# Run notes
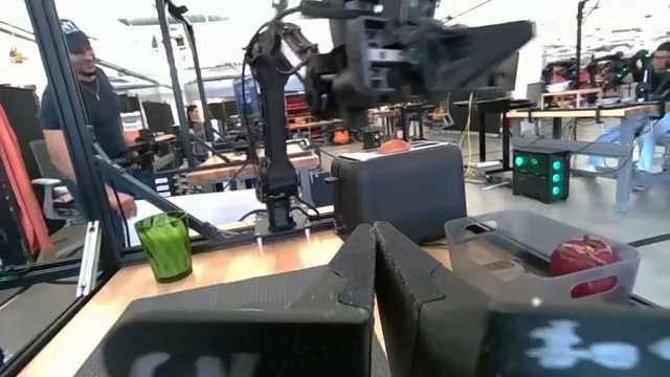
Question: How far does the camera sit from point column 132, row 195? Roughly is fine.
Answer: 69cm.

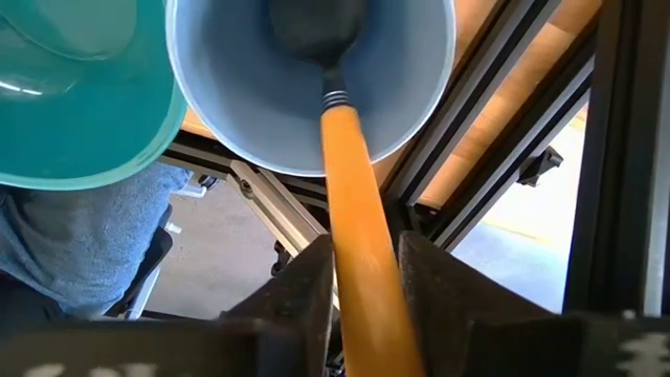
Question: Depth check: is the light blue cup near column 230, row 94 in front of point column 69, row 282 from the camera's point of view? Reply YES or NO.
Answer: YES.

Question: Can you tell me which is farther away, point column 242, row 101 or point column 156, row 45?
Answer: Point column 156, row 45.

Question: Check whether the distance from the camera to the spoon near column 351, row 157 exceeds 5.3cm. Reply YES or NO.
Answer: YES.

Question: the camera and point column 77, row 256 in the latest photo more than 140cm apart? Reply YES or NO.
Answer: NO.

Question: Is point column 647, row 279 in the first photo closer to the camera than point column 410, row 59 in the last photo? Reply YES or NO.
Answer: NO.

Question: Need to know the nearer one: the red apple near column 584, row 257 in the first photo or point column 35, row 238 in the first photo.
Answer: The red apple near column 584, row 257 in the first photo.

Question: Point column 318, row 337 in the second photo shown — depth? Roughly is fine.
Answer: 7cm.

